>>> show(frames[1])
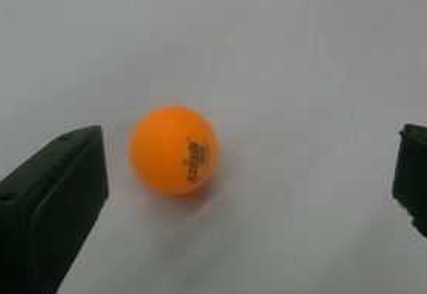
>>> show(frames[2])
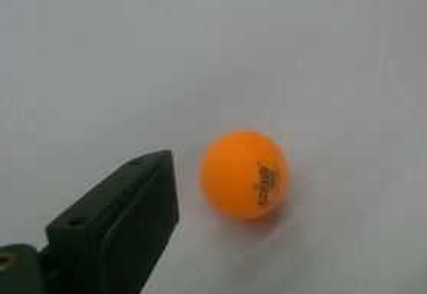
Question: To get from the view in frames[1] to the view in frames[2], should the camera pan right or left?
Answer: left

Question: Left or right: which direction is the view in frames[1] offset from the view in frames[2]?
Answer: right

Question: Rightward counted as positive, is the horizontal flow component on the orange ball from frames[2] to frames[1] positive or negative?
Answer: negative

